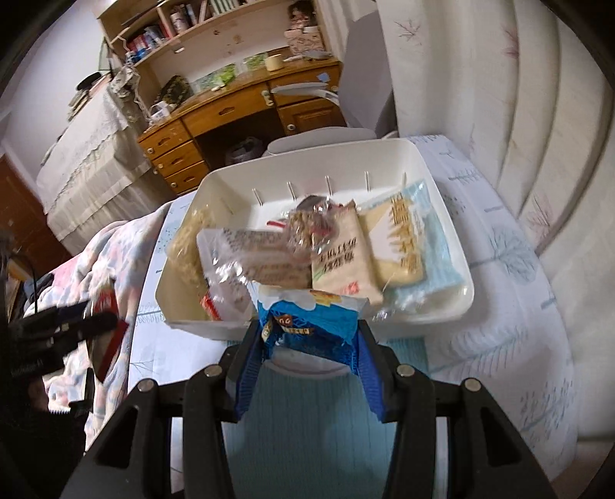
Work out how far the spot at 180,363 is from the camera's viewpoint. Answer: About 27 centimetres
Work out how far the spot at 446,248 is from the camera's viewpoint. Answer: About 19 centimetres
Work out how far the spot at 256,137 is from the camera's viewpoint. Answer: About 150 centimetres
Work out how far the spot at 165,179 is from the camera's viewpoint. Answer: About 124 centimetres
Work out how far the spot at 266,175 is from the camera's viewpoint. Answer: About 34 centimetres
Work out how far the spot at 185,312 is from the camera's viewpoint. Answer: About 27 centimetres
